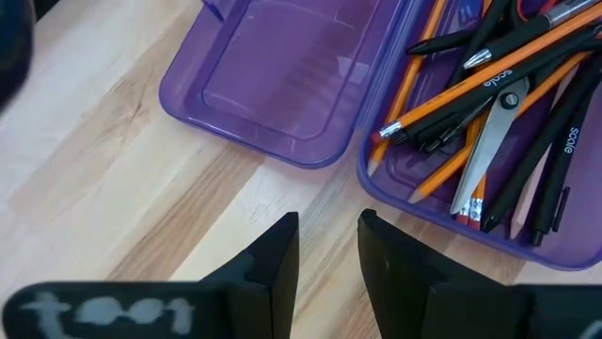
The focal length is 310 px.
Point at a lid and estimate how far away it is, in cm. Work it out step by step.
Pixel: (268, 78)
Edges: (198, 18), (368, 85)
Span in pixels = sqrt((368 - 198)^2 + (85 - 18)^2) = 183 px
Physical span: about 13.7 cm
Distance from the camera = focal length * physical span / span in pixels = 310 * 13.7 / 183 = 23.2 cm
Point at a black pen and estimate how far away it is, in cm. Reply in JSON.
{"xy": [586, 75], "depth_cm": 20.0}
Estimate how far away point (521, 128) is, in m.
0.21
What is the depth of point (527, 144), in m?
0.20
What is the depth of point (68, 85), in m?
0.23
